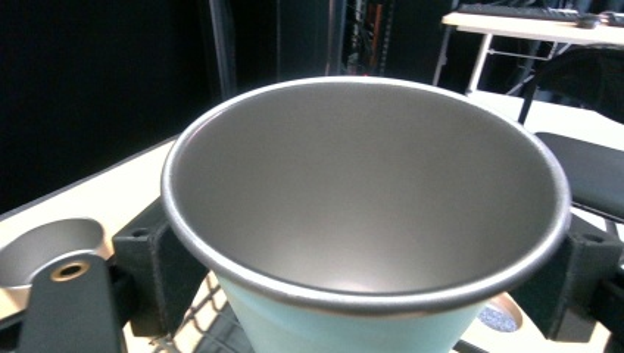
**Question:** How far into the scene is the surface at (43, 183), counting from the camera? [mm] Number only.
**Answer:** 1046

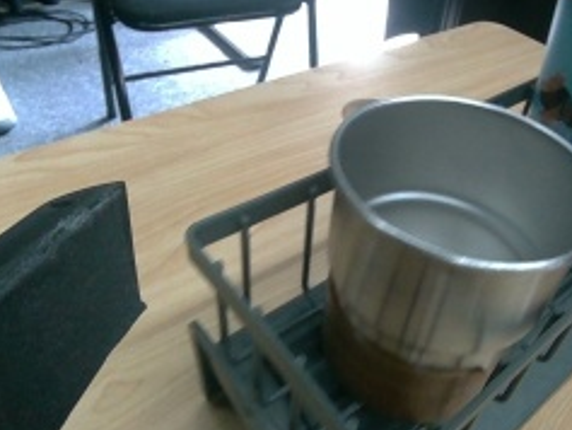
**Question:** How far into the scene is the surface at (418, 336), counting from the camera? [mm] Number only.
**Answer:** 144

